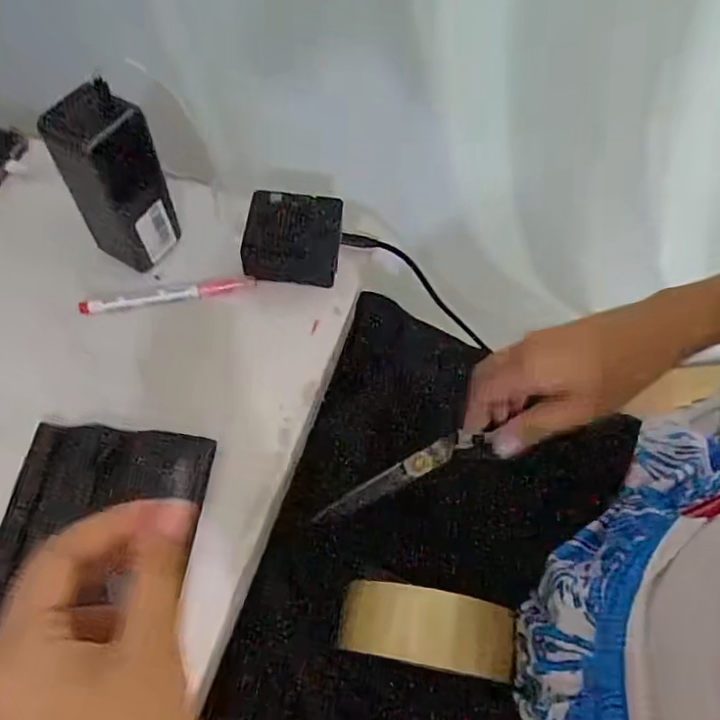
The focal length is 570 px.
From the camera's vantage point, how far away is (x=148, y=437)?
0.396 metres

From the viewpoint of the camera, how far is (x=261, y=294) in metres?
0.471

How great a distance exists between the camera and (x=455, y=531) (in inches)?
18.48

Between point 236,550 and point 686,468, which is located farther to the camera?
point 686,468

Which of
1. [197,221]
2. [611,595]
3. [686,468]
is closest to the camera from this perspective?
[611,595]

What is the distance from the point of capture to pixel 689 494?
1.347 feet

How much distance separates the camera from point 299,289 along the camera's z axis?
48.0 centimetres

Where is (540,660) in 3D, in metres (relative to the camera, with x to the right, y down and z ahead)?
(0.115, 0.192, 0.358)

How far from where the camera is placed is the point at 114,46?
29.20 inches

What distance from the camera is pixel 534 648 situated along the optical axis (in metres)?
0.368

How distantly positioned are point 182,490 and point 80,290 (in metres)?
0.191

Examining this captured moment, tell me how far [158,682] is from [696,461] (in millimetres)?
412

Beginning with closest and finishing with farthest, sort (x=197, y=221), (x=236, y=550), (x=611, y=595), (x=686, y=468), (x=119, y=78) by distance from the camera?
1. (x=611, y=595)
2. (x=236, y=550)
3. (x=686, y=468)
4. (x=197, y=221)
5. (x=119, y=78)

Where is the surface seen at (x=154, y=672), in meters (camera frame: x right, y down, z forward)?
(-0.067, 0.102, 0.180)

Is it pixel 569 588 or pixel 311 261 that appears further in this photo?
pixel 311 261

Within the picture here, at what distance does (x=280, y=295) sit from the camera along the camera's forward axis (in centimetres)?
47.5

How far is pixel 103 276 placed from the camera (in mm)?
464

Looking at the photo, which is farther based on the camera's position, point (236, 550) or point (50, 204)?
point (50, 204)

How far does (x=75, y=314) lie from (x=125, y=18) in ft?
1.416

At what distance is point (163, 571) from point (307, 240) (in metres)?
0.327

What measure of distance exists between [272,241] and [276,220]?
0.017m

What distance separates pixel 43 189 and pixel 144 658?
0.408 meters

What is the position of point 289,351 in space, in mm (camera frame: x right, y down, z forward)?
(-56, -7, 455)
